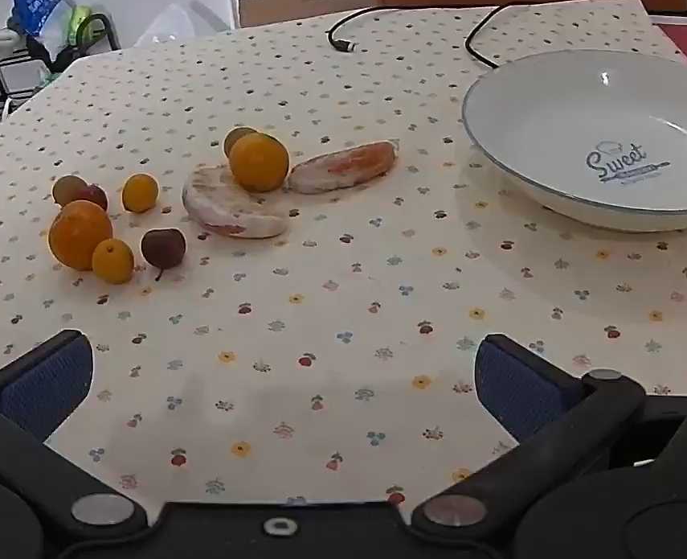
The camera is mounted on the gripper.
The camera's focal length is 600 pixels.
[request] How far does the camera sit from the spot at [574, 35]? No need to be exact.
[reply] Looks like 53 cm.
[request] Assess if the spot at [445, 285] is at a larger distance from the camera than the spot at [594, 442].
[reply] Yep
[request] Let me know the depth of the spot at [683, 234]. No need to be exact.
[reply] Somewhere near 30 cm.
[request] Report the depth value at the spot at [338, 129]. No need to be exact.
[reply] 43 cm from the camera.
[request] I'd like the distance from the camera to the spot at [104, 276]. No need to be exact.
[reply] Roughly 33 cm from the viewpoint.
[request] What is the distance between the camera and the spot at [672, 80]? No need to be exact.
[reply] Somewhere near 37 cm.
